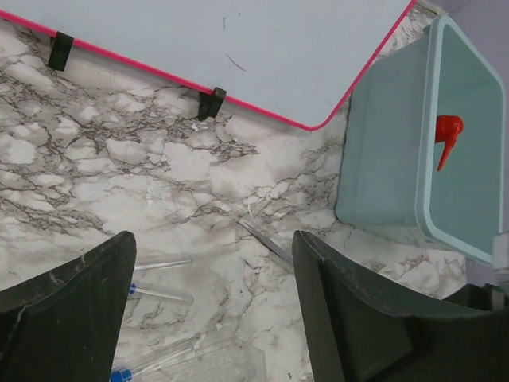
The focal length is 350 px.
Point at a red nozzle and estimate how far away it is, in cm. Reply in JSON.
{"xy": [450, 122], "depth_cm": 42.0}
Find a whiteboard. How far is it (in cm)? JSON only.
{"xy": [286, 52], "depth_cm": 35.9}
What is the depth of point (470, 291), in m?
0.246
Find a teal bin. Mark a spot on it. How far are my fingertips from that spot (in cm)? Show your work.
Where the fingertips would meet: pixel (215, 238), depth ~ 14.9 cm
Teal bin: pixel (391, 183), depth ~ 42.1 cm
Ahead = object depth - fingertip depth = 42.1 - 14.9 = 27.2 cm
Right of the fingertips ~ 20.3 cm
Down from the fingertips ~ -3.3 cm
Total distance = sqrt(ahead**2 + right**2 + down**2) = sqrt(27.2**2 + 20.3**2 + (-3.3)**2) = 34.1 cm
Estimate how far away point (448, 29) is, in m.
0.441
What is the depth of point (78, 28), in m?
0.288
